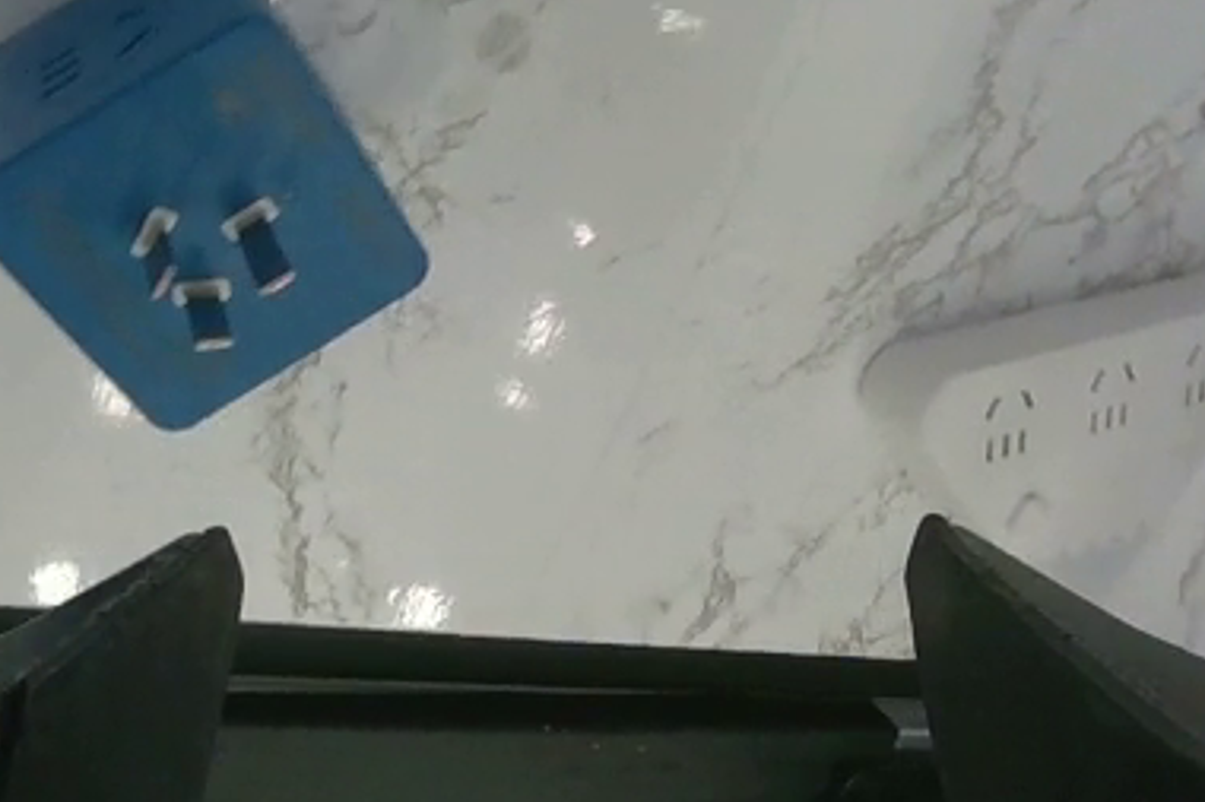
If the camera were pointing due south, would the white power strip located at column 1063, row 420 be west or east of the blue cube socket? west
Which side of the blue cube socket is the inner side, facing the white power strip, in the image, right or left? right
Suppose a depth sensor's output is colored so far things are bright and near things are dark. Which of the blue cube socket or the white power strip shows up brighter? the white power strip
